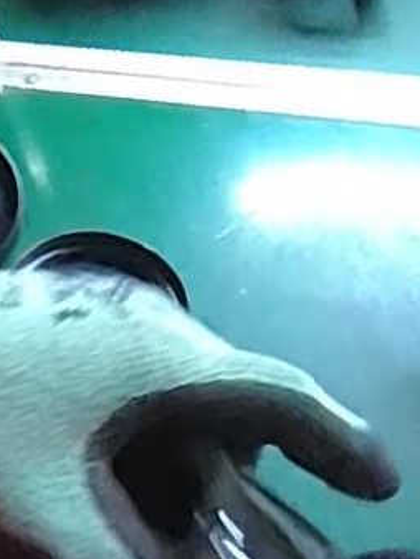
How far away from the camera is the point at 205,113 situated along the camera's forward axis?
2.318 ft

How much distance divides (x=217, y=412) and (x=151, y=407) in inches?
0.79

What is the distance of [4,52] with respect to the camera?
72.4 centimetres

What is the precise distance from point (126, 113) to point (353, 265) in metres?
0.209

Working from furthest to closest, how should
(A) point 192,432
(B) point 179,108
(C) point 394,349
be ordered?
1. (B) point 179,108
2. (C) point 394,349
3. (A) point 192,432

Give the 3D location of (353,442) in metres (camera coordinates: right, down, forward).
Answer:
(0.043, 0.049, 0.281)

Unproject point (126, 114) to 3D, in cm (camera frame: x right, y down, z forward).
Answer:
(-6.4, -12.6, 70.6)

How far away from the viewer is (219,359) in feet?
0.855

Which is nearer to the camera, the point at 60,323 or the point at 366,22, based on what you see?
the point at 60,323

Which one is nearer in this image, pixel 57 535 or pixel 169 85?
pixel 57 535

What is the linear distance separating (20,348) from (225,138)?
47.0 centimetres

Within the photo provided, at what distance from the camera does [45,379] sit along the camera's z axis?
0.241 metres

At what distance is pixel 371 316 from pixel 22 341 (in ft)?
1.400

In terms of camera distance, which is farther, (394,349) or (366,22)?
(366,22)

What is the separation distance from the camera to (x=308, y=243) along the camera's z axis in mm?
663

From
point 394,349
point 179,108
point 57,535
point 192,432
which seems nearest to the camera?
point 57,535

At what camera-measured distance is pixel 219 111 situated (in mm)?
707

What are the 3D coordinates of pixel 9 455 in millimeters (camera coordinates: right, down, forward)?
(-50, 44, 234)

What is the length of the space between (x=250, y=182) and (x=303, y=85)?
0.090m

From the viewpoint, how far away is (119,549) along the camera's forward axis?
0.236 meters

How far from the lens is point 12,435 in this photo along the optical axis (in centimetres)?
23.6

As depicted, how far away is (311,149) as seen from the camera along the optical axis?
2.267ft

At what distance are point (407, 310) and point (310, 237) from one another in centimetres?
8.6
